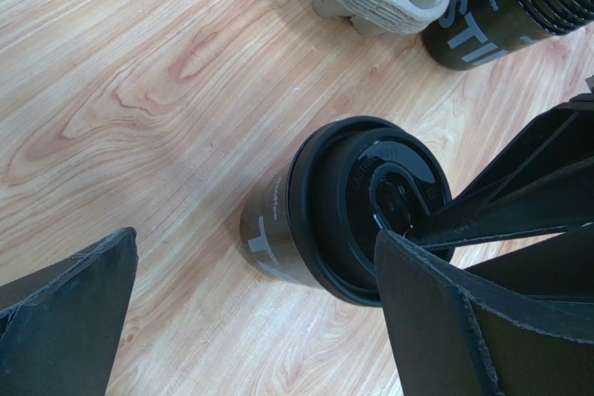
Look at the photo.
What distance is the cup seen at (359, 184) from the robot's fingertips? 6.0 cm
